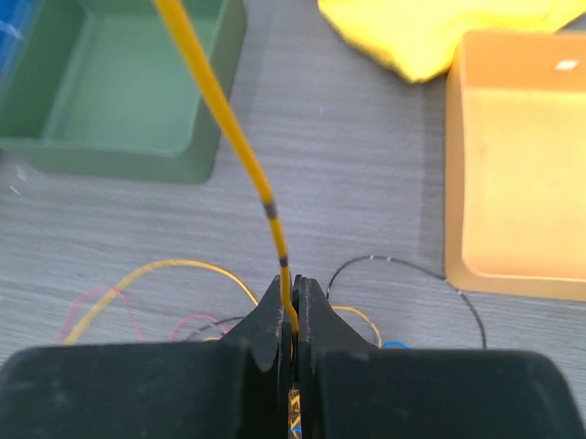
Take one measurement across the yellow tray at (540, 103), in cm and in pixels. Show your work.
Real span ~ 20.2 cm
Edges: (538, 296), (540, 34)
Span in the image = sqrt((540 - 538)**2 + (296 - 34)**2) = 262 px
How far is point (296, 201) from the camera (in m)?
0.35
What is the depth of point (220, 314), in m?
0.32
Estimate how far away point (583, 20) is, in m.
0.38
